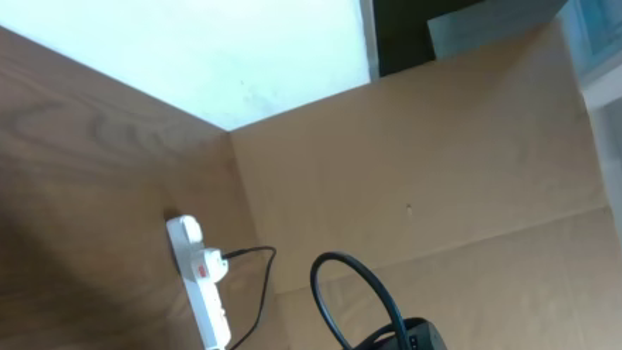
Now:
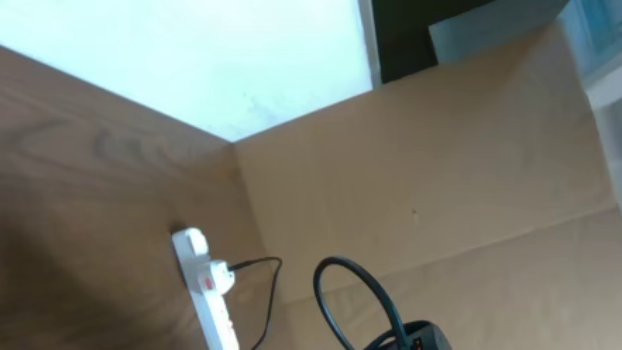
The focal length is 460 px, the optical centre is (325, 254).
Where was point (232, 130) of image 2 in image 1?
[228, 119]
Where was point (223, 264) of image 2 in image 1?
[217, 252]
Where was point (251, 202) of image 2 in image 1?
[246, 192]
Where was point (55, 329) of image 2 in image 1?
[48, 312]
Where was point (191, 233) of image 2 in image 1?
[185, 220]
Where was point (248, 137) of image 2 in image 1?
[245, 126]
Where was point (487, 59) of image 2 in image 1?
[485, 56]
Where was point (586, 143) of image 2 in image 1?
[579, 142]
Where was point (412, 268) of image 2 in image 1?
[404, 262]
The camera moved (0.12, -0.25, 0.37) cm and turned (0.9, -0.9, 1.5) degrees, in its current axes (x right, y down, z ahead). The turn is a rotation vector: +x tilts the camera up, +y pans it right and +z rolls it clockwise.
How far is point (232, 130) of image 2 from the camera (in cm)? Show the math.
In image 1: (228, 119)
Lens distortion: small
With the camera's turn undone = (228, 119) rotated by (-0.9, 0.9, -1.5) degrees = (233, 130)
Shift in x = 233 − 232 = 1 px, too small to triangulate
Estimated depth ≈ 102.1 cm
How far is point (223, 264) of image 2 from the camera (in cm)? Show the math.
In image 1: (217, 252)
Lens distortion: small
With the camera's turn undone = (217, 252) rotated by (-0.9, 0.9, -1.5) degrees = (225, 262)
Shift in x = 225 − 223 = 2 px, too small to triangulate
Estimated depth ≈ 69.5 cm
